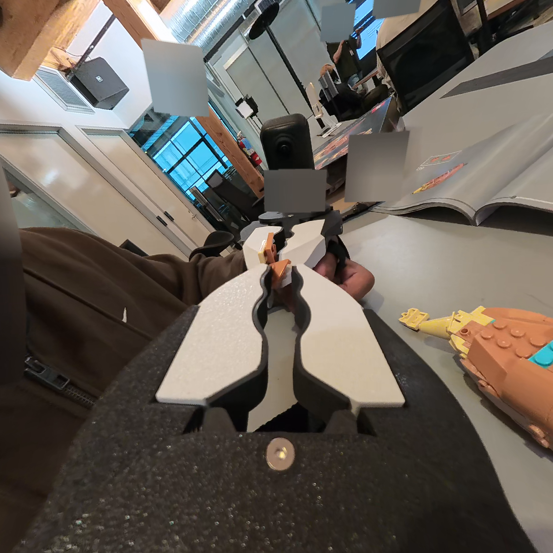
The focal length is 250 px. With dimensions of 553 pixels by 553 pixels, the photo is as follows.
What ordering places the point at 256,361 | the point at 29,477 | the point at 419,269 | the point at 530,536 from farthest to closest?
the point at 419,269 > the point at 29,477 > the point at 530,536 > the point at 256,361

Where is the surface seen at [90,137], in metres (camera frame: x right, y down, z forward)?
(-2.254, -1.684, 3.103)

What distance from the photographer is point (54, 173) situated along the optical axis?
94.96 inches

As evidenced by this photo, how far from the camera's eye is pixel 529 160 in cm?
23.2

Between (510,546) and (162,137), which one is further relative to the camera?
(162,137)

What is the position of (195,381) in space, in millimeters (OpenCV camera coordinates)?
(-22, 29, 67)

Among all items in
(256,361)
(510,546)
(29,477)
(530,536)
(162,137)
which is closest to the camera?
(510,546)

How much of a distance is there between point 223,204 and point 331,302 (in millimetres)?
5078

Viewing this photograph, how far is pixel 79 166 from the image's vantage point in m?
2.720

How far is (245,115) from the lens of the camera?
4.641 meters

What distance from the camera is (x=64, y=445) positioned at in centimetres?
17.7

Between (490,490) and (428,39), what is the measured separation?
2368mm

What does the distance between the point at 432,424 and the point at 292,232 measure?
0.159 metres

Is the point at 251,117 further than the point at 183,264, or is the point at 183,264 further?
the point at 251,117

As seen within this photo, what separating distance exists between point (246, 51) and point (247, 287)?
6.756 meters

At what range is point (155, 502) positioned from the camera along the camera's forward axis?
0.139 feet

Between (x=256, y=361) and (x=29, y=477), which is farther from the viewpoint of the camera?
(x=29, y=477)

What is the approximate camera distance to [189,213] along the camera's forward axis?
163.67 inches

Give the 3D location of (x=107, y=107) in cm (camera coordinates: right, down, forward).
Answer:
(-239.3, -239.4, 362.4)

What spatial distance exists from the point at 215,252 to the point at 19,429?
15.60 inches

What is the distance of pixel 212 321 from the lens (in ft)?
0.289

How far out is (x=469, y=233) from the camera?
0.231 meters

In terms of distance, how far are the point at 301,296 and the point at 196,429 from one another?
59mm
